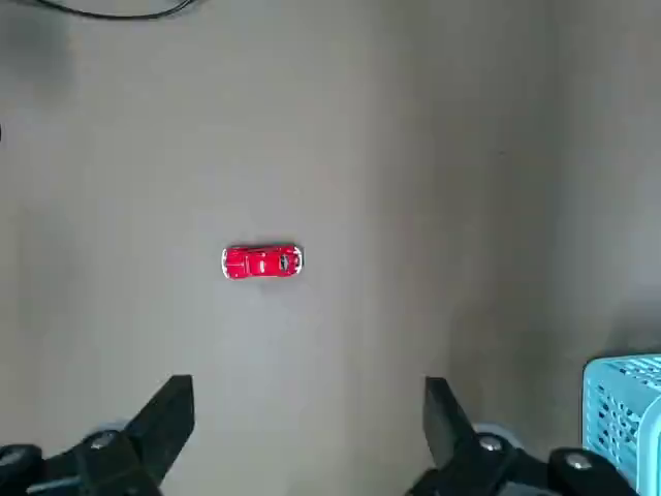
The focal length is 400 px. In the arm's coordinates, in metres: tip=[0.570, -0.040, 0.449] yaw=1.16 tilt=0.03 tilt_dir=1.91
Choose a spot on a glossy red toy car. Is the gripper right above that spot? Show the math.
Glossy red toy car: pixel (279, 260)
Going straight down, the gripper lands at: (325, 255)
Error right in the picture ≈ -0.066 m
Error up in the picture ≈ -0.005 m
Picture right, in the arm's axes = (cos(yaw), sin(yaw)) = (cos(1.16), sin(1.16)) = (0.399, 0.917)
Picture up, in the arm's axes = (-sin(yaw), cos(yaw)) = (-0.917, 0.399)
Move = error right × picture right + error up × picture up = -0.066 × (0.399, 0.917) + (-0.005) × (-0.917, 0.399) = (-0.022, -0.063) m
New position = tip + move = (0.570, -0.040) + (-0.022, -0.063) = (0.548, -0.103) m
Length of the move = √((-0.022)² + (-0.063)²) = 0.067 m
Lined up (within 0.02 m)? 0.067 ≥ 0.02, so no
